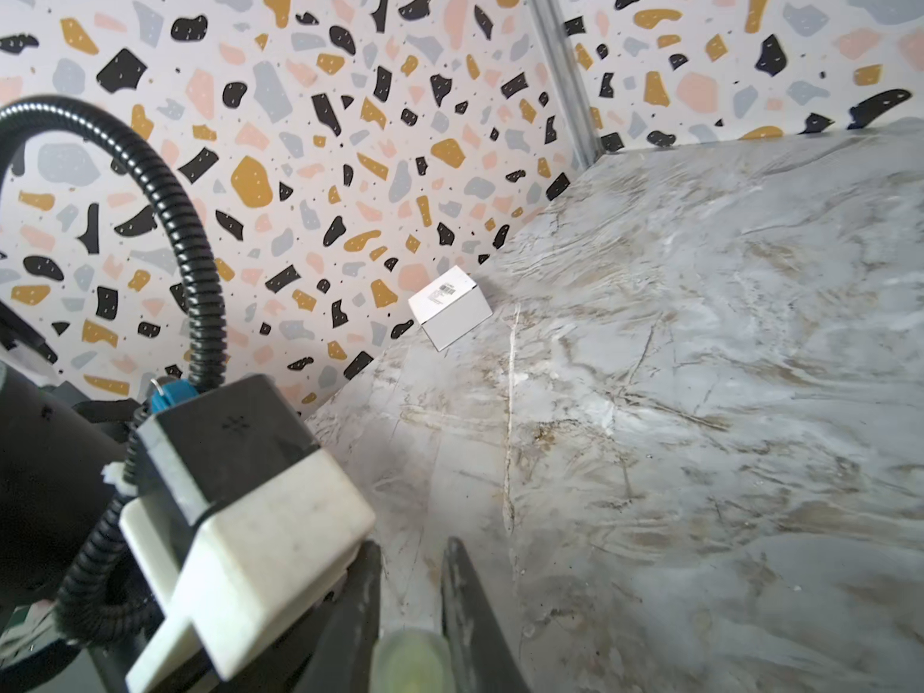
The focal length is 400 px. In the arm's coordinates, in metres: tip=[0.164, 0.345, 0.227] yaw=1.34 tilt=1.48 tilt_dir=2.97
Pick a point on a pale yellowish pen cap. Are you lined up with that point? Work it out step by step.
Pale yellowish pen cap: pixel (409, 658)
Where the gripper would land if it went straight down: (414, 561)
Offset right in the picture ≈ 0.009 m
Offset up in the picture ≈ -0.026 m
Picture right, in the arm's axes = (cos(yaw), sin(yaw)) = (cos(1.34), sin(1.34)) = (0.229, 0.973)
Picture up, in the arm's axes = (-sin(yaw), cos(yaw)) = (-0.973, 0.229)
Move = offset right × picture right + offset up × picture up = 0.009 × (0.229, 0.973) + (-0.026) × (-0.973, 0.229) = (0.027, 0.003) m
New position = tip + move = (0.164, 0.345) + (0.027, 0.003) = (0.191, 0.348) m
Length of the move = √(0.027² + 0.003²) = 0.027 m
Lined up (within 0.02 m)? 0.027 ≥ 0.02, so no
